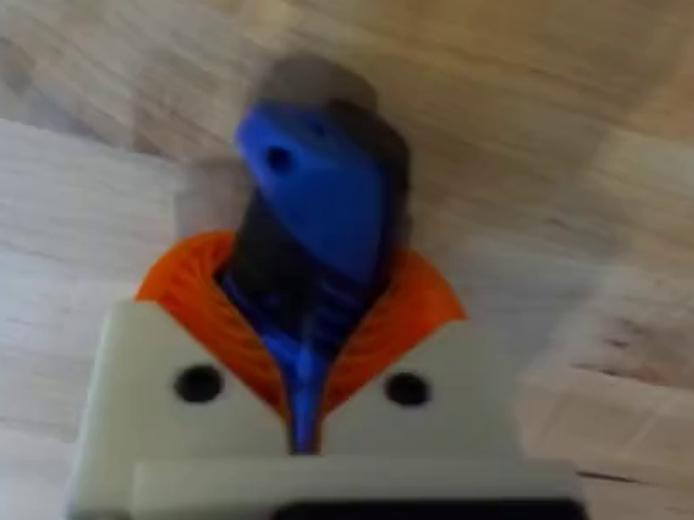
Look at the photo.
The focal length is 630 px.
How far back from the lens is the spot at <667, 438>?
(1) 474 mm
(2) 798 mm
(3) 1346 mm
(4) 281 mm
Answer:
(4)
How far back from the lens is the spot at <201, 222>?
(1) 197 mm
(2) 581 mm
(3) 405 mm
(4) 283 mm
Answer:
(1)
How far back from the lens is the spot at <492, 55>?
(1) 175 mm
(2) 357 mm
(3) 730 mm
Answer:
(1)
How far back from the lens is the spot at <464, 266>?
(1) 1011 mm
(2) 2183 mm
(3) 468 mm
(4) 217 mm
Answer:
(4)
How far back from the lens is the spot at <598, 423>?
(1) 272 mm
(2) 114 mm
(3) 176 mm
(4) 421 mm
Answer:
(1)
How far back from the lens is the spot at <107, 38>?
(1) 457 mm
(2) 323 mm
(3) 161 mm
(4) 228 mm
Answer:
(3)
